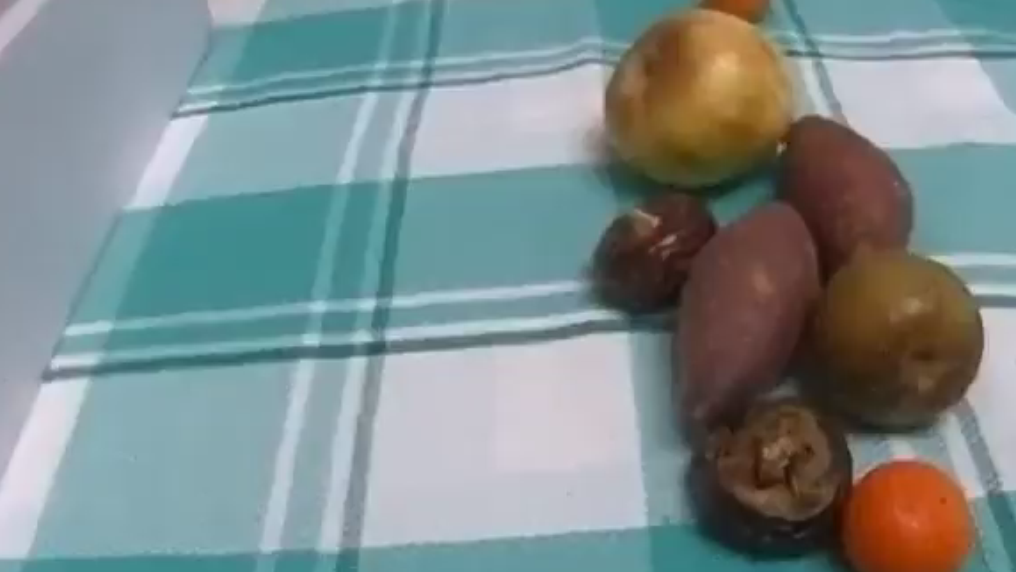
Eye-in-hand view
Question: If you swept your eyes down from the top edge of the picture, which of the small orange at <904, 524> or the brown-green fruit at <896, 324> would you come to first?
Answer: the brown-green fruit

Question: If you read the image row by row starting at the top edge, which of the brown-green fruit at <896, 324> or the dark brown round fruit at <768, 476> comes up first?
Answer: the brown-green fruit

